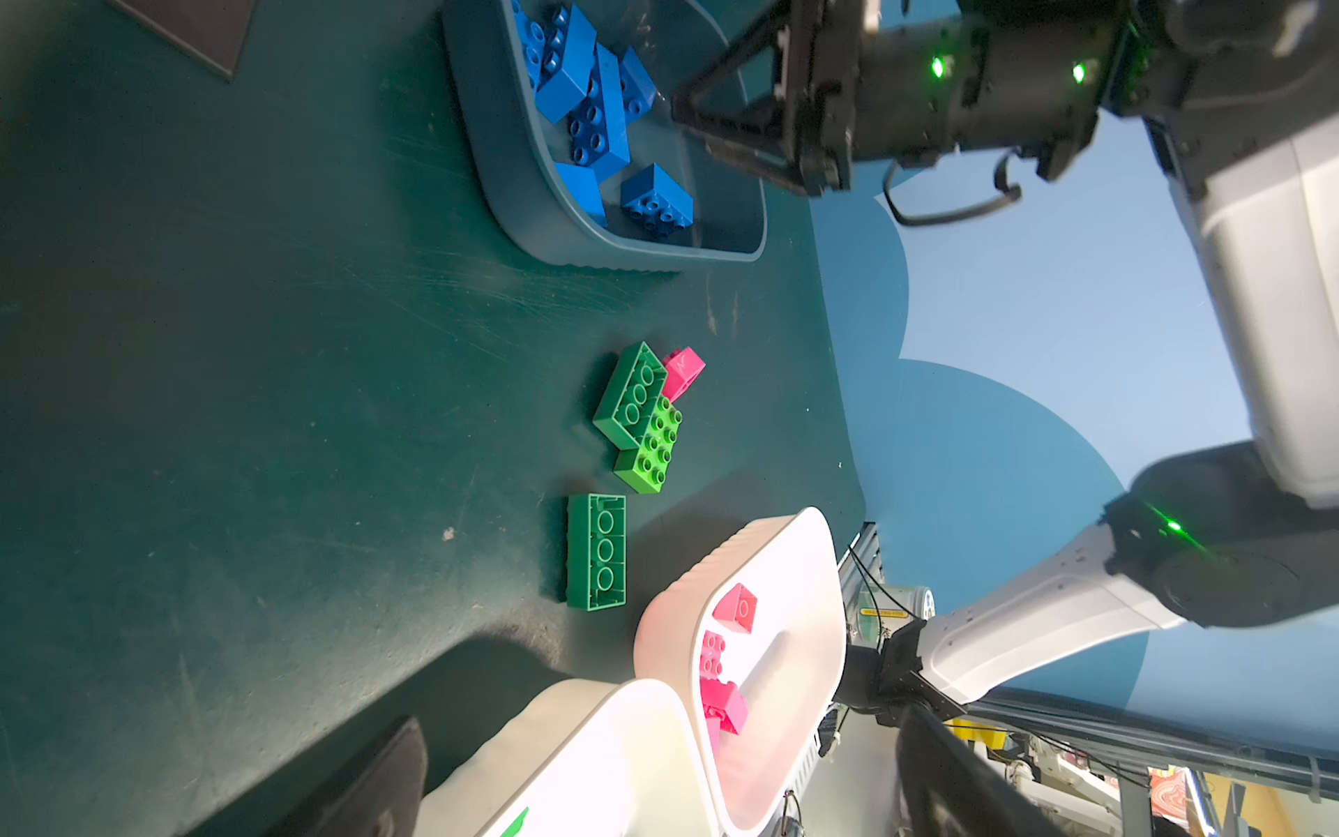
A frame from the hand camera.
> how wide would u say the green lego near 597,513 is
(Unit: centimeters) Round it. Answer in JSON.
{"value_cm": 4}
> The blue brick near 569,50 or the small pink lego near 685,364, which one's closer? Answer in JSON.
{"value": "blue brick"}
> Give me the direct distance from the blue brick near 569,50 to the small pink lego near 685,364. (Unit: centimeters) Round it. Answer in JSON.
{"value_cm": 19}
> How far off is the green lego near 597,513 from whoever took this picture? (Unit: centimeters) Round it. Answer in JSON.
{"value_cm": 28}
